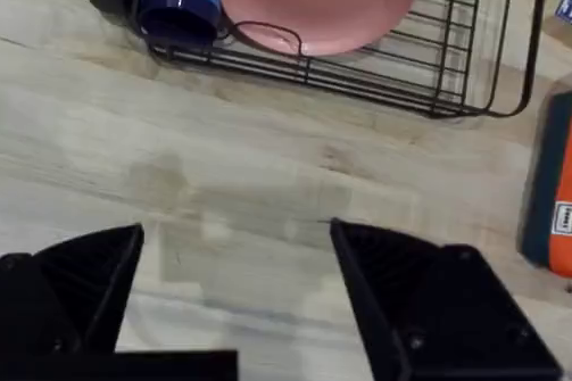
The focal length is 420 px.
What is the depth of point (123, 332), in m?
0.440
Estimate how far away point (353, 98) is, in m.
0.473
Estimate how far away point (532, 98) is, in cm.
50.1
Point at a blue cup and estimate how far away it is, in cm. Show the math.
Pixel: (179, 19)
Edges: (138, 21), (218, 21)
Size in pixels = 218 - 138 = 80 px
Actual size: about 7.6 cm
Distance from the camera = focal length * actual size / size in pixels = 420 * 7.6 / 80 = 39.9 cm
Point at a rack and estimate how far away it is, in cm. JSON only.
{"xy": [427, 72], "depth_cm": 48.5}
